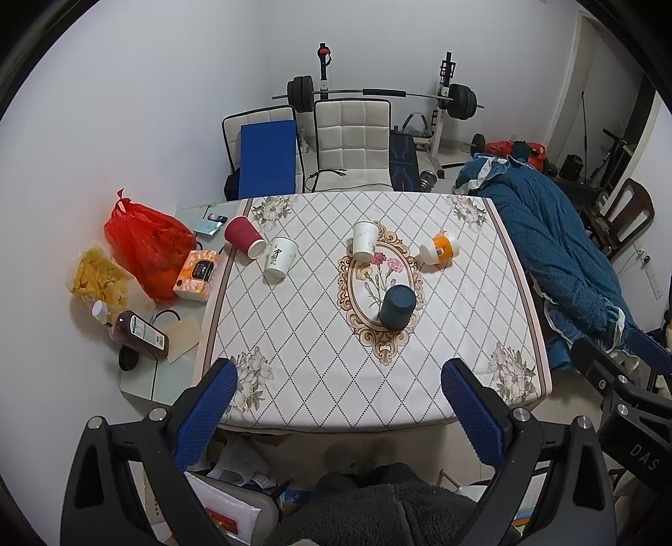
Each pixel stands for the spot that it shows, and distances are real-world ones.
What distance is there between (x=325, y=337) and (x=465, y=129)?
2.629 meters

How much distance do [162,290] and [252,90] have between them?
1.599 m

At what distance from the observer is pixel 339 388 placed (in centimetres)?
50.9

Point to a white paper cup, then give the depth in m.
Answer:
(363, 240), 0.630 m

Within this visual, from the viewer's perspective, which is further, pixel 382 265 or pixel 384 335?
pixel 382 265

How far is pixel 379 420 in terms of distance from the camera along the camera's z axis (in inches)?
18.49

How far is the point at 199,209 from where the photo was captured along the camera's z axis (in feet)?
2.712

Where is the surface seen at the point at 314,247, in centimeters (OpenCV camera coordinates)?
(-6.3, -10.5, 70.0)

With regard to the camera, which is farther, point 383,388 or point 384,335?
point 384,335

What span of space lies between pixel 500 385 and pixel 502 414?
0.553m

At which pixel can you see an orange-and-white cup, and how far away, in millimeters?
(439,249), 602 millimeters

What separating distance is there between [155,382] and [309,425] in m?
0.421

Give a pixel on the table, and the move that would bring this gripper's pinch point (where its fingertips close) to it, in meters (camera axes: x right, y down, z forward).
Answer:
(319, 378), offset (-0.038, 0.161, 0.391)

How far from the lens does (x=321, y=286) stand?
0.637 meters

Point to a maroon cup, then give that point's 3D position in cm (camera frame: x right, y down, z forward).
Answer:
(244, 242), at (-24.8, -11.4, 64.7)

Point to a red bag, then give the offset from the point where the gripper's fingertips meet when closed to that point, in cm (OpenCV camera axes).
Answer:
(145, 244), offset (-51.2, -14.6, 41.1)

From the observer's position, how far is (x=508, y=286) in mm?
612

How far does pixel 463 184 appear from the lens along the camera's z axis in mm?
1682

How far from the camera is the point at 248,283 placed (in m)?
0.651

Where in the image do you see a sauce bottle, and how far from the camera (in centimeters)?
[139, 334], 44.8 centimeters

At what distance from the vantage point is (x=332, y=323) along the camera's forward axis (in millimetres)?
586

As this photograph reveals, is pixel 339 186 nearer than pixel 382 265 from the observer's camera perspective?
No

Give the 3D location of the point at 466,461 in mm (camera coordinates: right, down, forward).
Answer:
(631, 860, 928)
